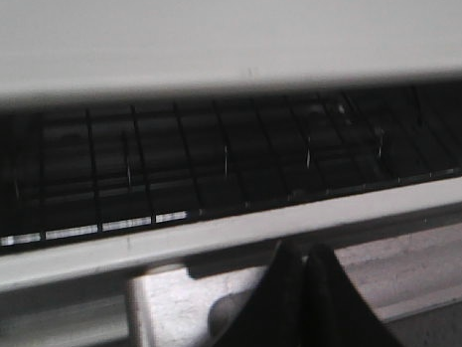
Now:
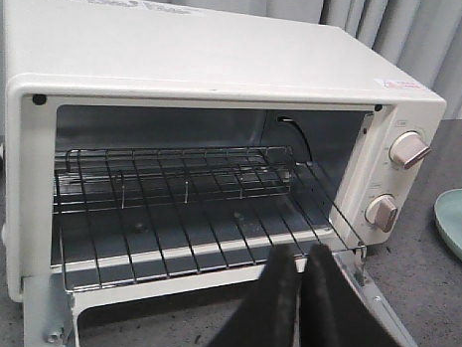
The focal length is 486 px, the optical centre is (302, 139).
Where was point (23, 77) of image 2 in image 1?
out of view
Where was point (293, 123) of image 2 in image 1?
hidden
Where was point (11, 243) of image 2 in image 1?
out of view
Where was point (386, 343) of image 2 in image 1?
on the gripper
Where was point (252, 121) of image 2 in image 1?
hidden
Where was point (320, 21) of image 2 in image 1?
out of view
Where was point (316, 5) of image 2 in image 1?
out of view
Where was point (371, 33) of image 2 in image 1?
out of view
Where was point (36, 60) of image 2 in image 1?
out of view
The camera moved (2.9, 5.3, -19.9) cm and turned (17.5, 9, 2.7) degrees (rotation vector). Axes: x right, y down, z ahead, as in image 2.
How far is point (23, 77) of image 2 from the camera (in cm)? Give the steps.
Match in image 1: out of view, so can't triangulate
Depth ~ 28.6 cm
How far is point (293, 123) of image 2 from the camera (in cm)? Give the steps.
Match in image 1: hidden, so can't triangulate
Depth ~ 59.5 cm
